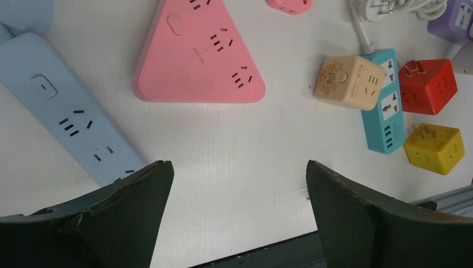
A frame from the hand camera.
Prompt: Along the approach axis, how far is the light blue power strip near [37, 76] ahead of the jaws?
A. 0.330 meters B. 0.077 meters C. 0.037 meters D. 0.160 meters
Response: B.

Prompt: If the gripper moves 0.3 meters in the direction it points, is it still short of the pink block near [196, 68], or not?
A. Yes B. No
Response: B.

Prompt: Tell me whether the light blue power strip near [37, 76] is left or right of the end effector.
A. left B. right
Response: A.

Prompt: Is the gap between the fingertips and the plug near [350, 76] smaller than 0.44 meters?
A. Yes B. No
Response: A.

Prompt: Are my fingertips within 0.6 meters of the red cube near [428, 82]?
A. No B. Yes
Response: B.

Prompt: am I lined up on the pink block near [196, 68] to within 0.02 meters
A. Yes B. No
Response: B.

